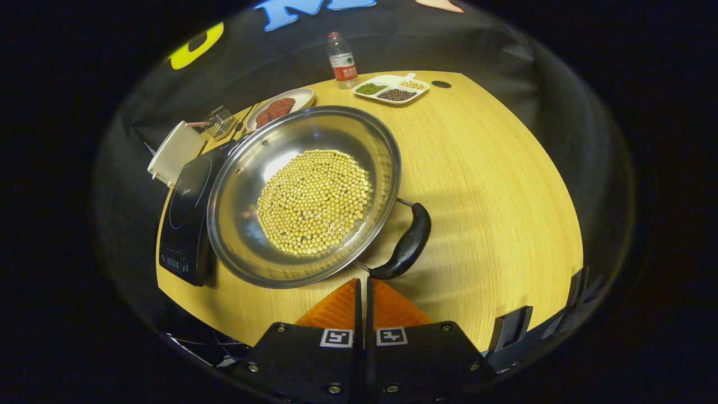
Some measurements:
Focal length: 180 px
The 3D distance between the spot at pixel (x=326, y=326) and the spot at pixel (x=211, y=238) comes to 8.2 inches.
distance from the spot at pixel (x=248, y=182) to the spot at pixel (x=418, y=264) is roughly 11.2 inches
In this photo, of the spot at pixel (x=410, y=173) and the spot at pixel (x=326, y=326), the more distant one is the spot at pixel (x=410, y=173).
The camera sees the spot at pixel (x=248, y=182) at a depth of 10.0 inches.
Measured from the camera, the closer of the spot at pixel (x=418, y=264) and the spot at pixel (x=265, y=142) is the spot at pixel (x=418, y=264).
